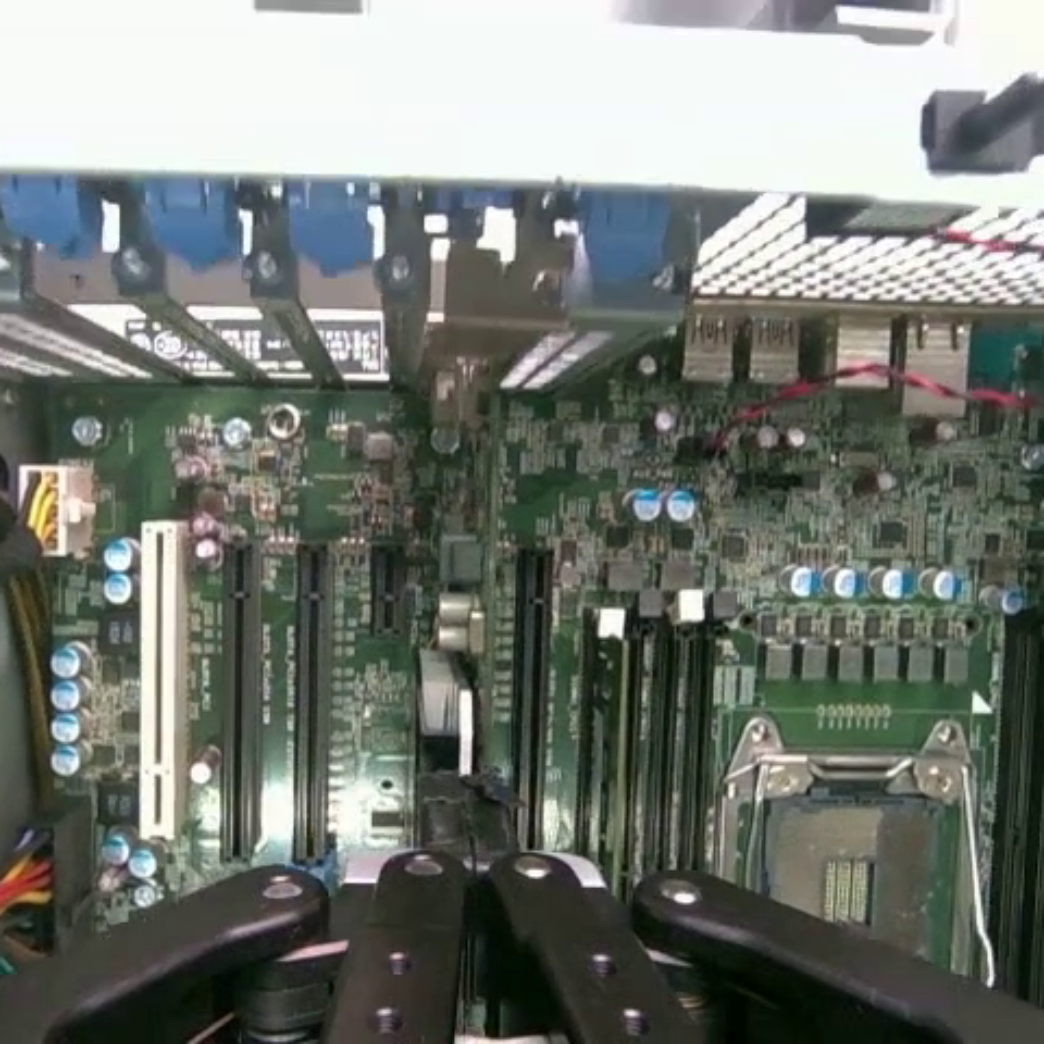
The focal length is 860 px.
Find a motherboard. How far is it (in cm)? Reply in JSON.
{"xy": [712, 614], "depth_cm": 22.8}
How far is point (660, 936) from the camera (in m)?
0.096
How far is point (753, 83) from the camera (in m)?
0.091
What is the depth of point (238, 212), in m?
0.124
